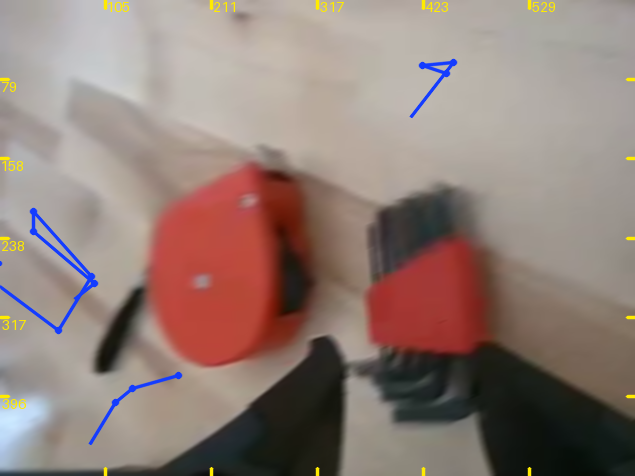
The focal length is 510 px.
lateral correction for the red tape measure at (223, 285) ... 55 millimetres to the left
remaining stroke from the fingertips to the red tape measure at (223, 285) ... 48 millimetres
